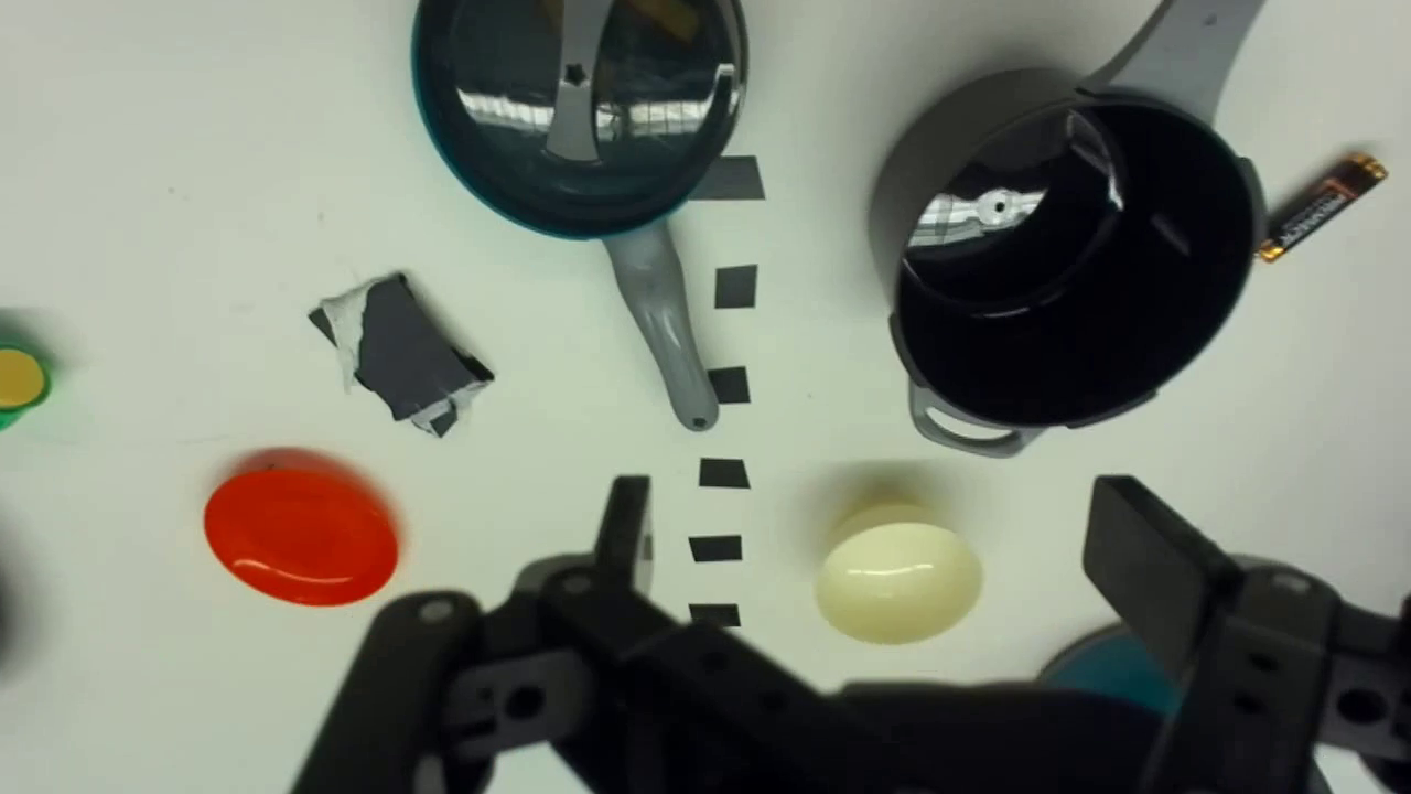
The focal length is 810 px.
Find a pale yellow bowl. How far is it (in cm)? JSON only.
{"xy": [898, 586], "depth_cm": 42.9}
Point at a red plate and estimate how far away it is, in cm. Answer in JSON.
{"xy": [300, 534], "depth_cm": 42.4}
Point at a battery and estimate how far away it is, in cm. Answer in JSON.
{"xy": [1323, 207], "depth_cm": 31.7}
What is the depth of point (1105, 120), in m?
0.296
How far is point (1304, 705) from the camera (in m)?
0.085
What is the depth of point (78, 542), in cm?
43.7
